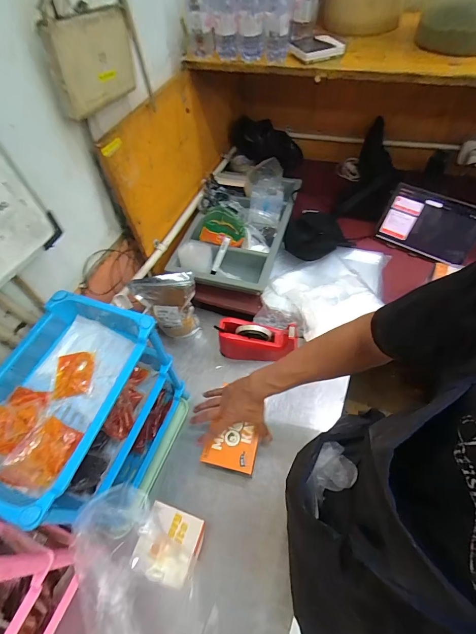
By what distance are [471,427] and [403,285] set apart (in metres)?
0.79

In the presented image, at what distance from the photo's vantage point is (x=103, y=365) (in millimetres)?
524

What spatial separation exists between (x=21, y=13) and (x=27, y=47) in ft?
0.13

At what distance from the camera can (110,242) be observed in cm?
74.9

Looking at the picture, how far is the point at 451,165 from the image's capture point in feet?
3.41

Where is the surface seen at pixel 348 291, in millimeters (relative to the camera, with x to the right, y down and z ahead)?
(297, -67, 831)

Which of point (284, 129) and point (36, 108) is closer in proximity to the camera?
point (36, 108)

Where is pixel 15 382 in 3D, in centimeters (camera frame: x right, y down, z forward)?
(-40.3, 11.8, 56.2)

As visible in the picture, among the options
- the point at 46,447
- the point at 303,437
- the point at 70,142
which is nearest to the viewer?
the point at 46,447

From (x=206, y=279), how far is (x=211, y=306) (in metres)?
0.10

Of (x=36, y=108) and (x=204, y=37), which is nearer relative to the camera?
(x=36, y=108)

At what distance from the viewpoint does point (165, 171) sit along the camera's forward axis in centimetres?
85.4

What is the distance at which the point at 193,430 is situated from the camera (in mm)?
738

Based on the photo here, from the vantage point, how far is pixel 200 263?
2.946 feet

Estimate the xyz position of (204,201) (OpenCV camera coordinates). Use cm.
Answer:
(-10.8, -37.0, 99.3)

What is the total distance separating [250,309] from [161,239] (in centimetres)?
32.8

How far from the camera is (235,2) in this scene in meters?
0.74

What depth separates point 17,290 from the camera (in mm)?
556

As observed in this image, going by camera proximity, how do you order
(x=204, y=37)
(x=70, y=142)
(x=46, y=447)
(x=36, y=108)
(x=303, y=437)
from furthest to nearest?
(x=204, y=37)
(x=303, y=437)
(x=70, y=142)
(x=36, y=108)
(x=46, y=447)

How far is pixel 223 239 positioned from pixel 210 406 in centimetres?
46.8

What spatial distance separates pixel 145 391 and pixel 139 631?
34.8 cm

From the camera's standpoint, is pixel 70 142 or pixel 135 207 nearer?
pixel 70 142

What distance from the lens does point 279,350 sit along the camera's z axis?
78.5 cm
